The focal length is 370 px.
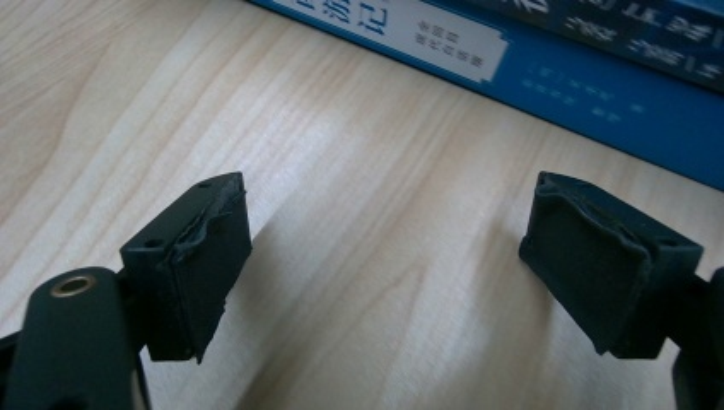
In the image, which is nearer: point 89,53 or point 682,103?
point 682,103

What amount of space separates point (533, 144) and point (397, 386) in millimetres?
82

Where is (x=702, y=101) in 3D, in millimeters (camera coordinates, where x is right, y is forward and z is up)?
(84, 90, 25)

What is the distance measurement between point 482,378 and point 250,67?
0.391 ft

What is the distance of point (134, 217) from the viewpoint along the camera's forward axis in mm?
105

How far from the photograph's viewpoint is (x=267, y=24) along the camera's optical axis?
0.451 ft

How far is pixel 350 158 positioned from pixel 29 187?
3.77 inches

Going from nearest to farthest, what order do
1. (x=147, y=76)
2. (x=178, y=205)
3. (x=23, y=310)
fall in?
(x=178, y=205), (x=23, y=310), (x=147, y=76)

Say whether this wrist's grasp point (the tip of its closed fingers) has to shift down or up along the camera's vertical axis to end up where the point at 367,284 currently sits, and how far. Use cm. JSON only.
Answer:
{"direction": "down", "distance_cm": 1.9}

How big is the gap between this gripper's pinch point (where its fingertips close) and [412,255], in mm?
16

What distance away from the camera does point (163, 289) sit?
6.1 centimetres

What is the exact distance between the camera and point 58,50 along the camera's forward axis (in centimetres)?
13.2

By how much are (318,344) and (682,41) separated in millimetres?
106

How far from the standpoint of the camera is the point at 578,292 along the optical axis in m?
0.074

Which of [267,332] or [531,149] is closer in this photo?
[267,332]

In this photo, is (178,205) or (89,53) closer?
(178,205)

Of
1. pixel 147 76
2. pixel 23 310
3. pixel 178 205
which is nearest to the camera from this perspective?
pixel 178 205

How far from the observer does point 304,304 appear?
0.312 feet

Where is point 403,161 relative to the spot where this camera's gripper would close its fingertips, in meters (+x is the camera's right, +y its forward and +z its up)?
(0.003, 0.001, 0.015)

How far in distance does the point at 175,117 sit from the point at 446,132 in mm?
88

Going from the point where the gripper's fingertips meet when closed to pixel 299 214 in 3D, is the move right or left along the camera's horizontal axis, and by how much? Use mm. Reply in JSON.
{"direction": "left", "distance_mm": 28}

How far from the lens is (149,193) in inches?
4.26

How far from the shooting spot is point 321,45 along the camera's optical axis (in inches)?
5.24

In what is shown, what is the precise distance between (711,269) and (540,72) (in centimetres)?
7.0

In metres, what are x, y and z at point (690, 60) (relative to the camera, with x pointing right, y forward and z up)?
(0.073, 0.082, 0.032)

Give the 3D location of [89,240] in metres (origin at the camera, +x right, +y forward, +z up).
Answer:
(-0.076, 0.102, -0.010)

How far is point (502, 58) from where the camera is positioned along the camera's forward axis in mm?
108
